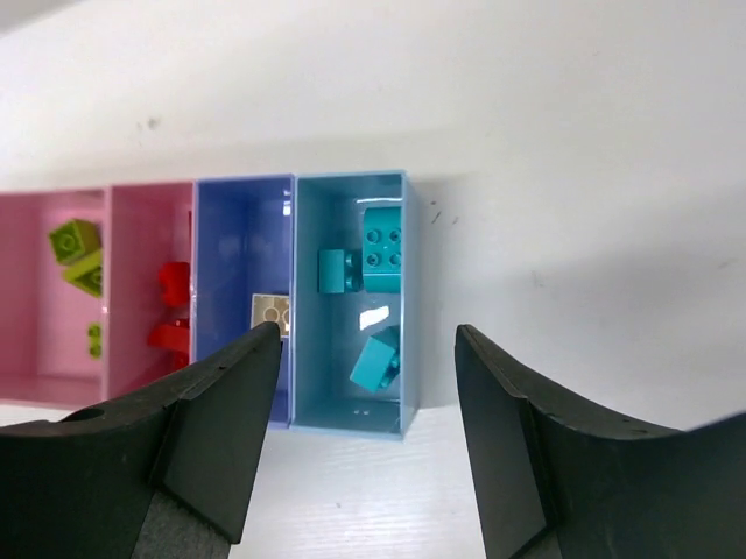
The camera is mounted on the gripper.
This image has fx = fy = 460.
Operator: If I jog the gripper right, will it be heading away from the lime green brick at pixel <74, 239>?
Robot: Yes.
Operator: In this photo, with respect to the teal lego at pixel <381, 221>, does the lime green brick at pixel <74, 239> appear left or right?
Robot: Left.
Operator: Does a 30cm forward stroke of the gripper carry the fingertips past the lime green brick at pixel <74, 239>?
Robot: Yes.
